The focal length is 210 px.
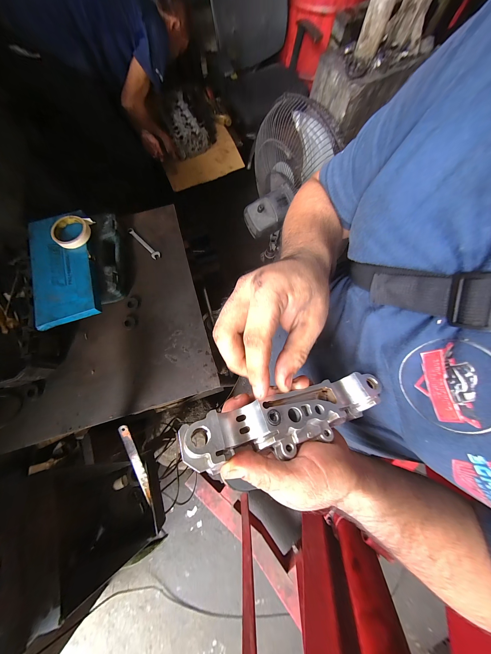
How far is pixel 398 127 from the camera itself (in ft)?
0.636

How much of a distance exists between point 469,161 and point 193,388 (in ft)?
1.880

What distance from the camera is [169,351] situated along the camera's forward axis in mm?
575

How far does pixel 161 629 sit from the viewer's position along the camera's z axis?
1111 mm

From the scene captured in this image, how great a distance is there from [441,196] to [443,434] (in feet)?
0.608

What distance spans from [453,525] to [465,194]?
11.21 inches

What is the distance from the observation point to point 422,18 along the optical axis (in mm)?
1152

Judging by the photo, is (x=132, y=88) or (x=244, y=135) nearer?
(x=132, y=88)

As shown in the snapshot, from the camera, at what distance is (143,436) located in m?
0.979

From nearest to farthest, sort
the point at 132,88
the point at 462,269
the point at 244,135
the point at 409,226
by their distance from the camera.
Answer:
the point at 462,269, the point at 409,226, the point at 132,88, the point at 244,135

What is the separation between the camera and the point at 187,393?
0.547 metres

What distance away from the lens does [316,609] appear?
55.0 cm

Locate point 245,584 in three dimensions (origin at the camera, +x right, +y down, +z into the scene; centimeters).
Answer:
(-0.1, 76.5, 61.8)

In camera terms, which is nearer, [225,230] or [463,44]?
[463,44]

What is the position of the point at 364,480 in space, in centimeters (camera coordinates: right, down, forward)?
(9.7, 12.6, 17.0)

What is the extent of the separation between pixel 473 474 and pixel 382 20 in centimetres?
195.2

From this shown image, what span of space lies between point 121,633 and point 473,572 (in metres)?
1.829

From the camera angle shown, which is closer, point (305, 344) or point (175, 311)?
point (305, 344)

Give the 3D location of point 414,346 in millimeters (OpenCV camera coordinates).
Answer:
(152, 17, 186)

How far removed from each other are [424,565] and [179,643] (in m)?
1.807

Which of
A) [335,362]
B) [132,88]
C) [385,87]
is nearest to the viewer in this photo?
[335,362]

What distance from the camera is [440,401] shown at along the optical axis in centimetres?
16.8

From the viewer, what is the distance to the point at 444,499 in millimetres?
219
